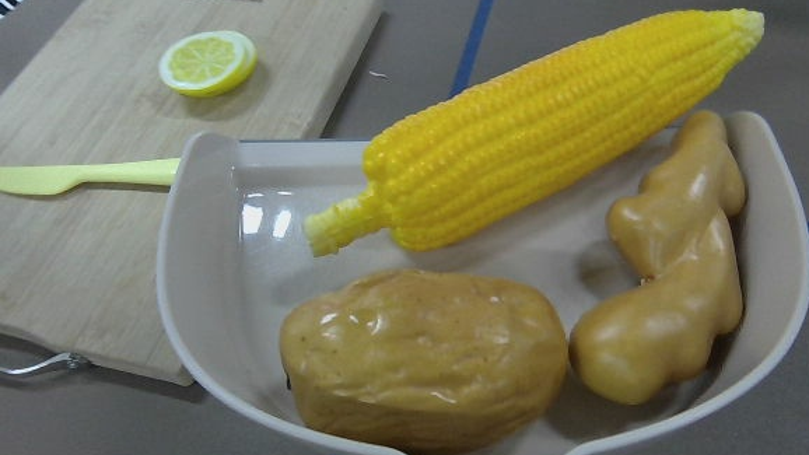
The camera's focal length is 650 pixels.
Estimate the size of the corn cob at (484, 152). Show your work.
Real size: about 18.4 cm
Edges: (310, 240), (761, 14)
Size in the image = sqrt((761 - 310)^2 + (240 - 14)^2) = 504 px
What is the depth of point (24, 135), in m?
0.424
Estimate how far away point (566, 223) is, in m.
0.239
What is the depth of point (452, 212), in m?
0.218
